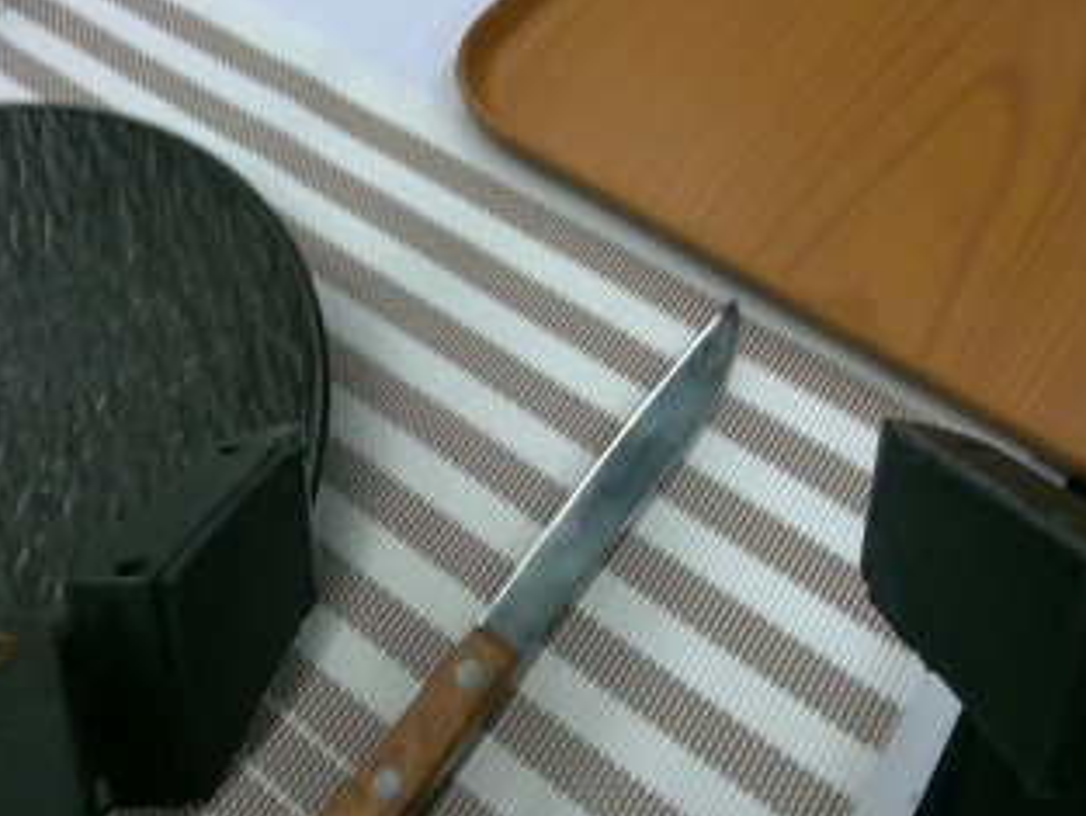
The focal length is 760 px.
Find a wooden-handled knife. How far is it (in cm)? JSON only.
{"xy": [612, 498], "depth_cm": 18.9}
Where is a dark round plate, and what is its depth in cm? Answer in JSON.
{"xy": [5, 373], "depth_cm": 20.5}
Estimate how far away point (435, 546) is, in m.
0.188
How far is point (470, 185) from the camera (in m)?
0.232
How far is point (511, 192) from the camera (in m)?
0.230
